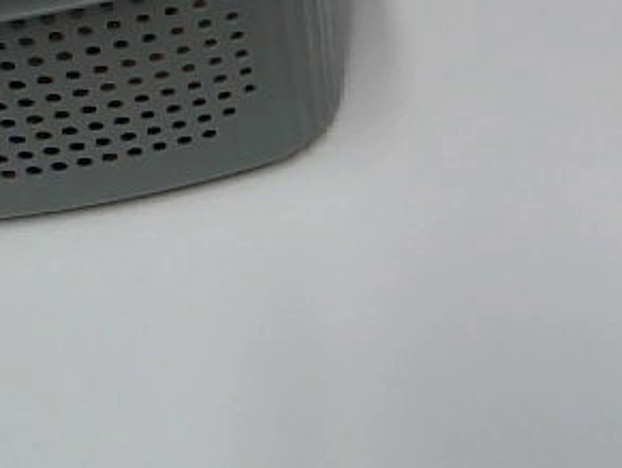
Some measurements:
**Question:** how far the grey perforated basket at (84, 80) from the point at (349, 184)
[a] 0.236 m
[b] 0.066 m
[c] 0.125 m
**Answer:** [c] 0.125 m

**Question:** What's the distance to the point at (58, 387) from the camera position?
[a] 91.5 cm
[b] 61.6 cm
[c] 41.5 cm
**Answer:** [c] 41.5 cm

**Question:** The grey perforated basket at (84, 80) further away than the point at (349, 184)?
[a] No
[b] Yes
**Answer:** [a] No

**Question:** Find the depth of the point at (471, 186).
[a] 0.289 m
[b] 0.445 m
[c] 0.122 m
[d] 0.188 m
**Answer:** [b] 0.445 m

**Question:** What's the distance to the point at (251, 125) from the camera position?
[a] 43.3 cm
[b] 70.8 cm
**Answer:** [a] 43.3 cm

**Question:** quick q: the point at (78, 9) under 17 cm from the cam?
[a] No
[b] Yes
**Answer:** [a] No

